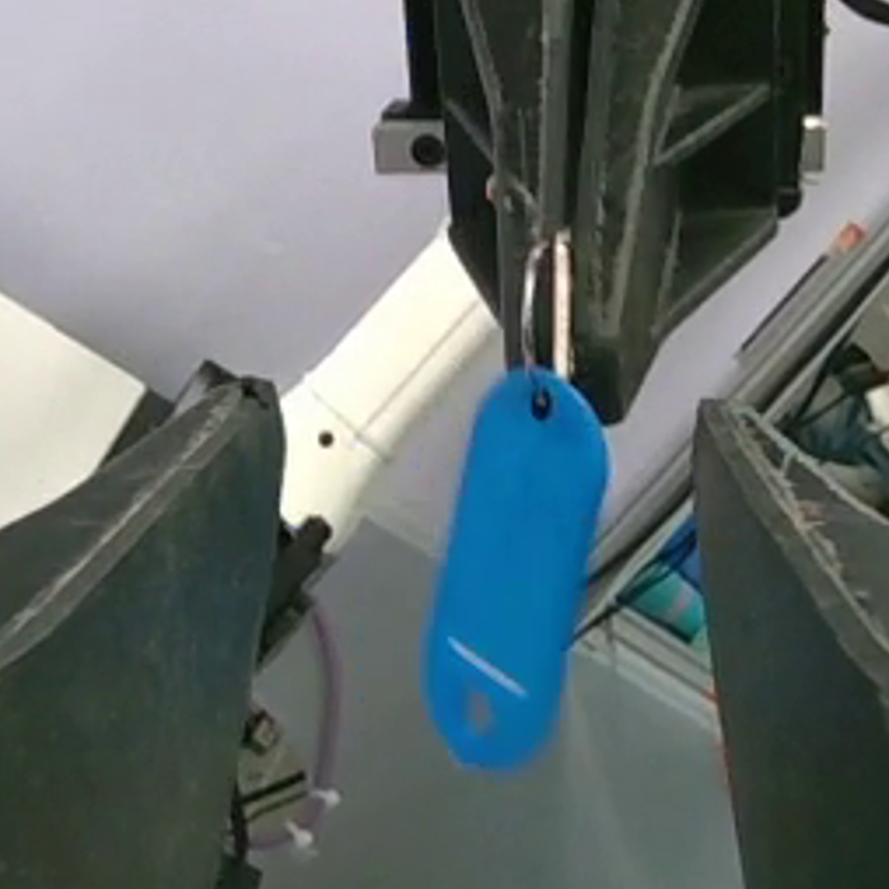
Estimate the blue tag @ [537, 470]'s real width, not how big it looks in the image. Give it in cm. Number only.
1.6
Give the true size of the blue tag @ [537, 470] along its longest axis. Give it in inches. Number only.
1.8
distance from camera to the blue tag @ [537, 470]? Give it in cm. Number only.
15.8
